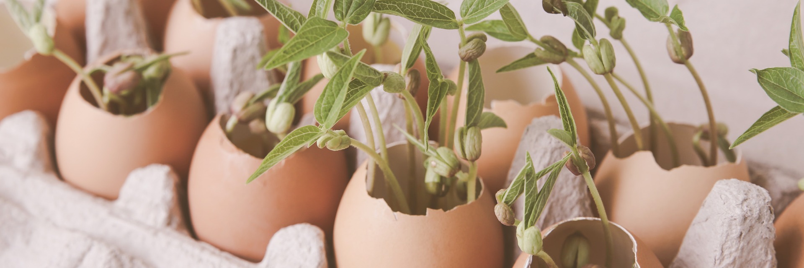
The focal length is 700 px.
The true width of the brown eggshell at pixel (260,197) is 4 centimetres.
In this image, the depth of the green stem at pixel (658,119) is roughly 19 centimetres.
